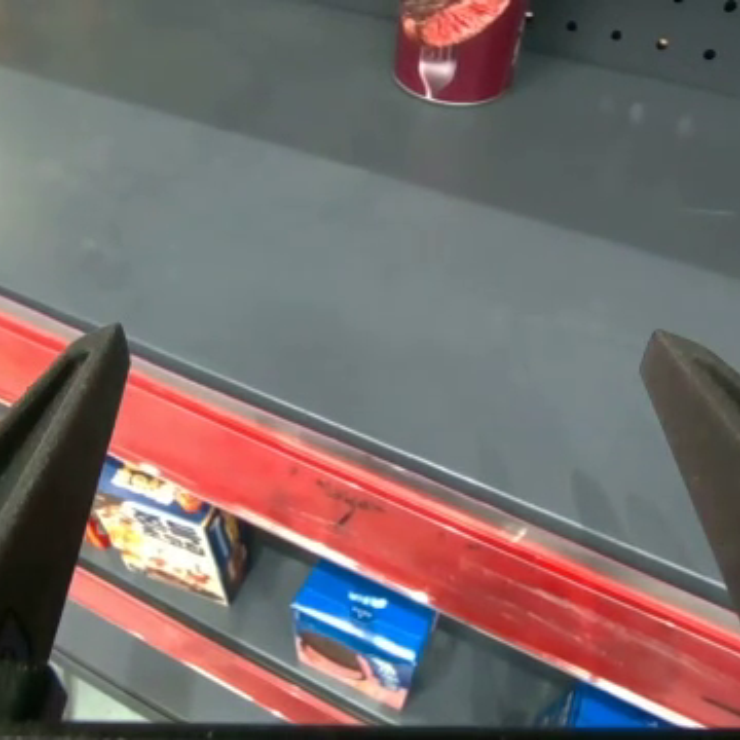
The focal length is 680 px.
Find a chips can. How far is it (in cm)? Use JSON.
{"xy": [459, 48], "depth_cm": 34.5}
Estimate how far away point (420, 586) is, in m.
0.225
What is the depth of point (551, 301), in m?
0.276
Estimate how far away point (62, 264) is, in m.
0.286
